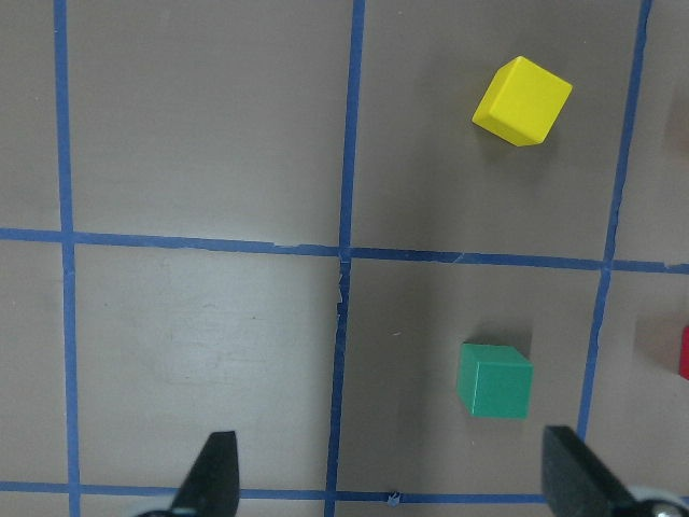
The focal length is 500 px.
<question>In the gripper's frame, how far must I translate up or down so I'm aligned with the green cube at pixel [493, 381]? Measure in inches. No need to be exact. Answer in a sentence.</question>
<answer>The up/down move of the end effector in its own frame that lines it up with the green cube at pixel [493, 381] is 3 inches down.</answer>
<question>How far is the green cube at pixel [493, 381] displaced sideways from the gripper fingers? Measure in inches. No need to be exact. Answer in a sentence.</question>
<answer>The side-to-side move that centers the gripper on the green cube at pixel [493, 381] is 4 inches to the right.</answer>
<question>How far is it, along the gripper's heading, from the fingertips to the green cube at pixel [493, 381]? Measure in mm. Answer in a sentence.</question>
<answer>Only counting the approach direction, the green cube at pixel [493, 381] is forward of the fingertip plane by 253 millimeters.</answer>
